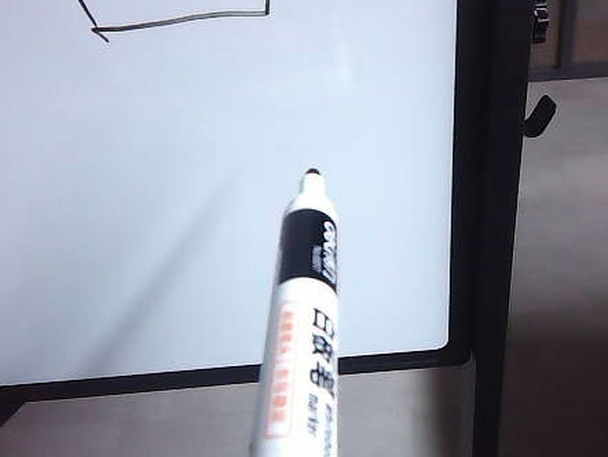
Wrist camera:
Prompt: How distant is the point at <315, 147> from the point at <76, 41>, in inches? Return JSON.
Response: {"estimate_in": 5.4}

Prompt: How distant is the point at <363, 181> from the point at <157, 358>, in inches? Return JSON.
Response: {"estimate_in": 7.8}

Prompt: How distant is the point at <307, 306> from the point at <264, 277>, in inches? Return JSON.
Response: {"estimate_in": 11.7}

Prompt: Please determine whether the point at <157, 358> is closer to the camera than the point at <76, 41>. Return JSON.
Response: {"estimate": false}

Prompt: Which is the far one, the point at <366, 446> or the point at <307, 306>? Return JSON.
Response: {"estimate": "point at <366, 446>"}

